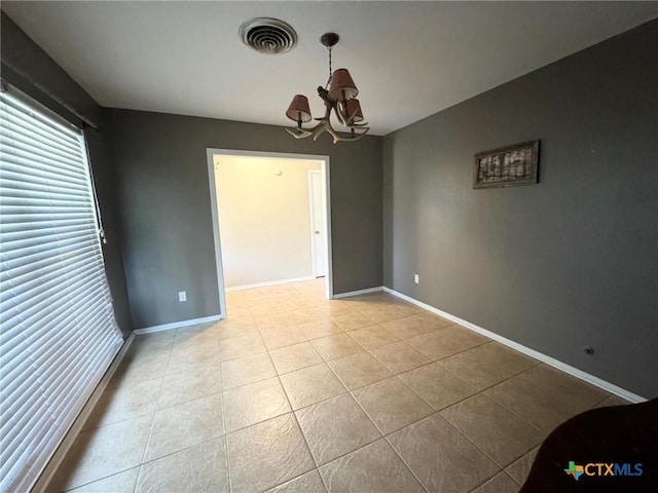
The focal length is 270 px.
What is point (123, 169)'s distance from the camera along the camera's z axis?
8.79 ft

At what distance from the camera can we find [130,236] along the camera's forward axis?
2766 millimetres

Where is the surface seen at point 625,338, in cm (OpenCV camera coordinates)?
(196, 61, 176)

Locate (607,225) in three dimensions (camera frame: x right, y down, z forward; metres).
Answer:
(1.87, -0.14, 1.79)

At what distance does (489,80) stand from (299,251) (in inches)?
144

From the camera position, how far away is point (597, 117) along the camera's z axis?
69.9 inches

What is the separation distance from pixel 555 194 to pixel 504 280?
845 mm

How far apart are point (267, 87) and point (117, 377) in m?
2.68

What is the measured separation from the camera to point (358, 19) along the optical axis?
1.48 meters

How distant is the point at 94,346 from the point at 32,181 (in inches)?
48.3

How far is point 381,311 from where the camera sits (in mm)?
3375

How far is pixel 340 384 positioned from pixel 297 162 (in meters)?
3.75

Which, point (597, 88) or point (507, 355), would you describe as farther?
point (507, 355)

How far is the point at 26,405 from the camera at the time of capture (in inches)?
50.6

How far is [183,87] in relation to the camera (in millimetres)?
2234

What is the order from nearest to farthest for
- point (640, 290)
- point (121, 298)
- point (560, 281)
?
1. point (640, 290)
2. point (560, 281)
3. point (121, 298)

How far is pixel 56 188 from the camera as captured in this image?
1.75m

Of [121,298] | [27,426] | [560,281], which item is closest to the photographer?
[27,426]

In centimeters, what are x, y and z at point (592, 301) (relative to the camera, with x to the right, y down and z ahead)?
(188, 39, 190)

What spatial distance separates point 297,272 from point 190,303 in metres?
2.18

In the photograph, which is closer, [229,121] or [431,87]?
[431,87]

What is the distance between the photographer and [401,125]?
343 centimetres

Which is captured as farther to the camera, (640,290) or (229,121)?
(229,121)
